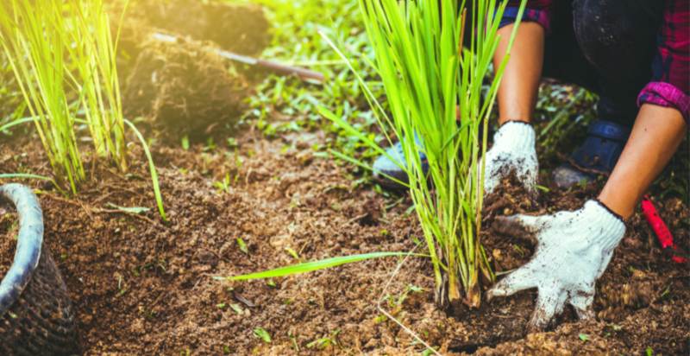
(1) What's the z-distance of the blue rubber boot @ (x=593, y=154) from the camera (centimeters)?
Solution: About 134.0 cm
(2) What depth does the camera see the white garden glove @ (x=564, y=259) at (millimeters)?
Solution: About 1079 mm
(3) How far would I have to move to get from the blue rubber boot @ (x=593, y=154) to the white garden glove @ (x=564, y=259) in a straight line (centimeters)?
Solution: About 33.6 cm
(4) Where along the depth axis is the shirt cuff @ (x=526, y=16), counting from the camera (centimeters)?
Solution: About 128.6 cm
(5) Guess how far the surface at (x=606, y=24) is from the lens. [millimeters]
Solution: About 1237 mm
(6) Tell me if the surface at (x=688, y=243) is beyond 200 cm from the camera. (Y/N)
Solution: N
